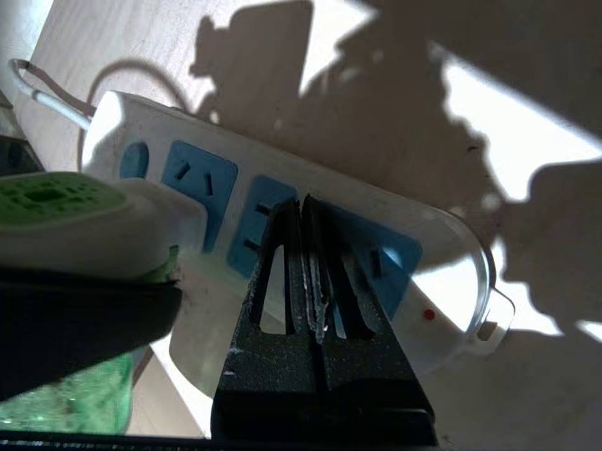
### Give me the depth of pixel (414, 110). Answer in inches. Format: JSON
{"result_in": 5.0}

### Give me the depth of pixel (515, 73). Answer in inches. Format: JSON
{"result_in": 4.4}

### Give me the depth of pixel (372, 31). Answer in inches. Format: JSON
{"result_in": 5.2}

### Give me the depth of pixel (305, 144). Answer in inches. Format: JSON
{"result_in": 5.8}

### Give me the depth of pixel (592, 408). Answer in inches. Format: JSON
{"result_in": 4.3}

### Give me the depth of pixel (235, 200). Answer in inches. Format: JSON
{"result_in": 5.9}

